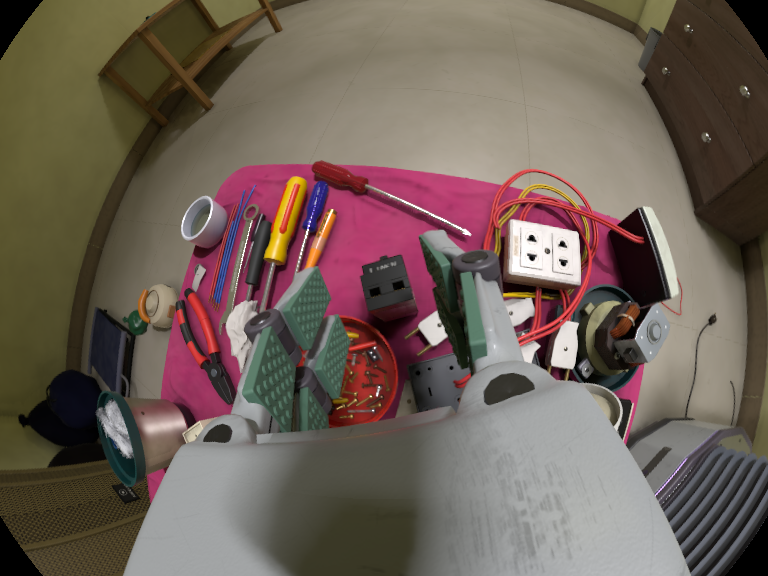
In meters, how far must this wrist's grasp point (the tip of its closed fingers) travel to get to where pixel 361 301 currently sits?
0.135

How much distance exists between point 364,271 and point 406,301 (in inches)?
1.77

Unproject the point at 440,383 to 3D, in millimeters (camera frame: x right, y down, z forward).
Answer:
(47, 79, 210)

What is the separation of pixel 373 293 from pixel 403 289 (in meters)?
0.027

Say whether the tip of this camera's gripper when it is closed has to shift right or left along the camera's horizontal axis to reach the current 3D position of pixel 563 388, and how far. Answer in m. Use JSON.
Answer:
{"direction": "right", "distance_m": 0.027}

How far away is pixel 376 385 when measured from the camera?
9.20 inches

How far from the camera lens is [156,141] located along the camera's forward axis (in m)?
1.032

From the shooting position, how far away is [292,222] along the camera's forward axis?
0.912ft

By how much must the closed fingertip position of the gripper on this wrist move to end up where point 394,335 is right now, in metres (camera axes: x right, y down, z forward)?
(0.011, 0.035, 0.120)

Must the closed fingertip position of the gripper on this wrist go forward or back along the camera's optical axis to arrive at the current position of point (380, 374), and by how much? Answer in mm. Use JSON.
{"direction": "forward", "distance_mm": 110}

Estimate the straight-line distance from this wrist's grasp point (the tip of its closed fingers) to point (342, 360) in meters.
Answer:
0.035

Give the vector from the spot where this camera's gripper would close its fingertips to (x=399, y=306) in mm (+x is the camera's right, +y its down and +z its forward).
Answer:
(12, 4, 67)

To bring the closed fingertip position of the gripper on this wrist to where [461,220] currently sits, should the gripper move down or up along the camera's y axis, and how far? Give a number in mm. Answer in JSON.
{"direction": "up", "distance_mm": 79}

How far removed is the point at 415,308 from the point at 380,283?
48mm

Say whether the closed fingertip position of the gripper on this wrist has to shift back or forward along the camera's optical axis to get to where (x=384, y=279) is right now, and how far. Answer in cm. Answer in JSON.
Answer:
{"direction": "forward", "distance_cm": 6.0}

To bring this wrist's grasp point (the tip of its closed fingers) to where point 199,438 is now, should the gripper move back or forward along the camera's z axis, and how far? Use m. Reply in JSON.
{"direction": "back", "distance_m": 0.086}

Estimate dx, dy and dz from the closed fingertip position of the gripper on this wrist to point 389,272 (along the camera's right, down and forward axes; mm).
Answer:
(5, -21, 60)

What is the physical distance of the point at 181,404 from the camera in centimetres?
26.6

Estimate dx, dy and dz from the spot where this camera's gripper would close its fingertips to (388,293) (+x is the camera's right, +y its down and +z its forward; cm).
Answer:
(0.4, -0.6, 5.7)

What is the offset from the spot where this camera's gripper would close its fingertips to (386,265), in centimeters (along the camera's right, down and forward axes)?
(0.3, -2.7, 7.8)
